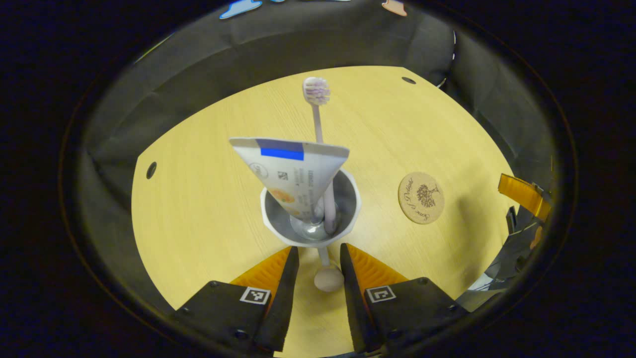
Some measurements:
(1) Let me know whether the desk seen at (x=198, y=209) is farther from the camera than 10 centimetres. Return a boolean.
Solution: true
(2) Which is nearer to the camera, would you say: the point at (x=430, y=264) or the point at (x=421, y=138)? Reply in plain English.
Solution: Between the point at (x=430, y=264) and the point at (x=421, y=138), the one that comes first in depth is the point at (x=430, y=264).
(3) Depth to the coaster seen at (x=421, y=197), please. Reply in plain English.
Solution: The camera sees the coaster seen at (x=421, y=197) at a depth of 21.1 centimetres.
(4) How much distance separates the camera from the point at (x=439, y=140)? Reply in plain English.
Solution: Looking through the camera, the point at (x=439, y=140) is about 25.7 centimetres away.
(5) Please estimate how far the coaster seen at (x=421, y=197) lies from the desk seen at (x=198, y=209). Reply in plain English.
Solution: distance from the coaster seen at (x=421, y=197) to the desk seen at (x=198, y=209) is roughly 36.4 centimetres
